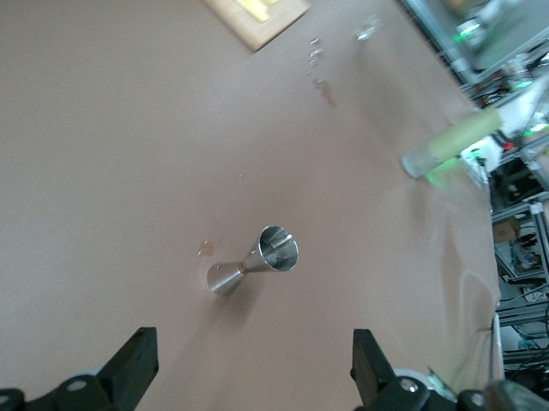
(1) I'm teleoperating. How do I nudge the gripper in its own frame to get to the jigger at pixel (273, 253)? (in millimetres)
Solution: 6 millimeters right, 3 millimeters up and 169 millimeters forward from the fingertips.
